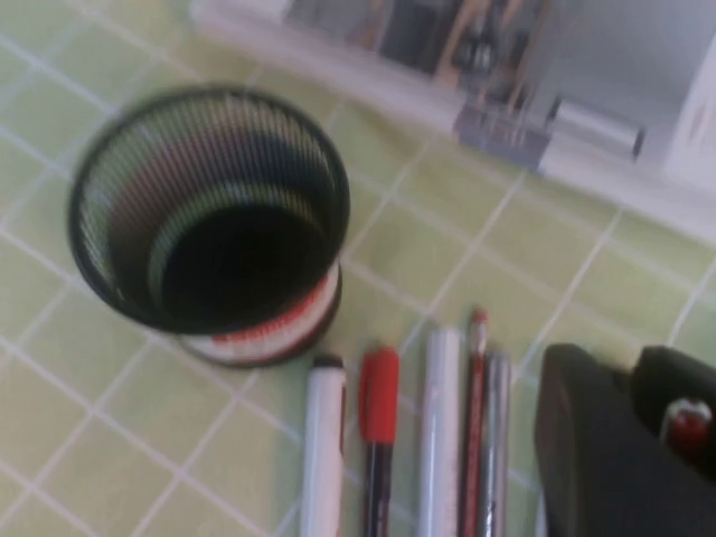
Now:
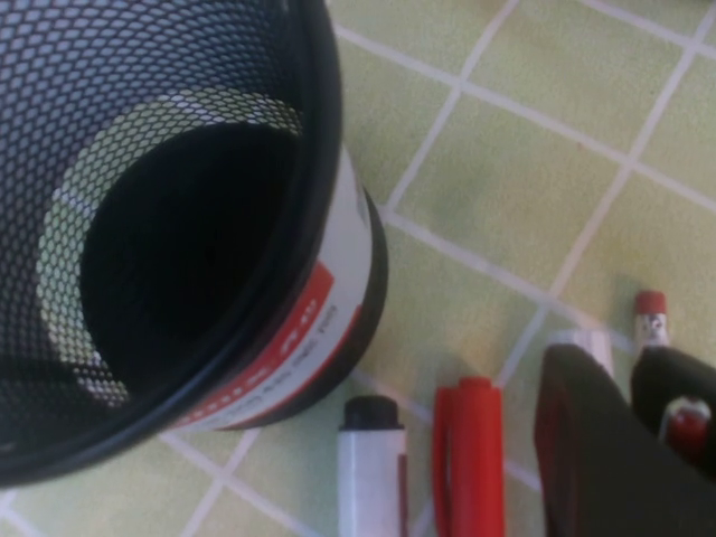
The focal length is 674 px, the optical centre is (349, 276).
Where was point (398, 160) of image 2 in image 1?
[352, 231]
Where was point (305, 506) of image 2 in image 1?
[286, 414]
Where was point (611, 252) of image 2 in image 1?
[461, 291]
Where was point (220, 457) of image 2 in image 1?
[237, 384]
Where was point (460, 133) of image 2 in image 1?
[387, 221]
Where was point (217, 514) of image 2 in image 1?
[234, 417]
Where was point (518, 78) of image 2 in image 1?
[420, 195]
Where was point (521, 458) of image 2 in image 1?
[406, 394]
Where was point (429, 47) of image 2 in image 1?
[373, 173]
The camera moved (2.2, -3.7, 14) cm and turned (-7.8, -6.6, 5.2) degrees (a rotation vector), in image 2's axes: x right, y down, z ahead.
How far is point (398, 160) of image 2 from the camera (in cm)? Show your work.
Match in image 1: (352, 231)
Lens distortion: small
Without the rotation = (352, 231) rotated by (7.8, 6.6, -5.2) degrees = (422, 133)
Parallax in y = 133 − 160 = -27 px
Pixels from centre = 133 − 276 = -143 px
Depth = (focal length × move down − pixels from centre × move ahead) ÷ parallax = (674 × (-3.7) − (-143) × 14) ÷ (-27) = (-2493.8 − (-2002)) ÷ (-27) = -491.8 ÷ (-27) = 18.2 cm
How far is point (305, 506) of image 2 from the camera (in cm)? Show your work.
Match in image 1: (286, 414)
Lens distortion: small
Without the rotation = (286, 414) rotated by (7.8, 6.6, -5.2) degrees = (373, 322)
Parallax in y = 322 − 506 = -184 px
Pixels from centre = 322 − 276 = 46 px
Depth = (focal length × move down − pixels from centre × move ahead) ÷ parallax = (674 × (-3.7) − 46 × 14) ÷ (-184) = (-2493.8 − 644) ÷ (-184) = -3137.8 ÷ (-184) = 17.1 cm
